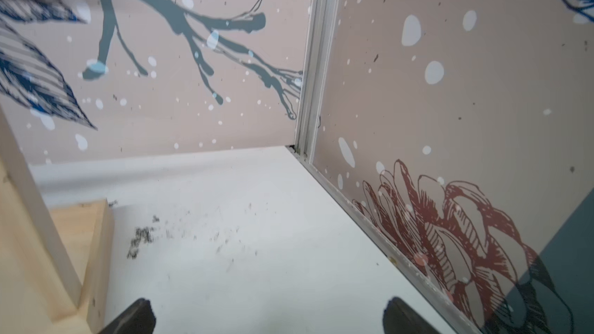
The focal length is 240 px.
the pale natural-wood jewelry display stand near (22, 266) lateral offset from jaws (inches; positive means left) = +6
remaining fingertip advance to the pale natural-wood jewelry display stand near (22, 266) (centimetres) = 4
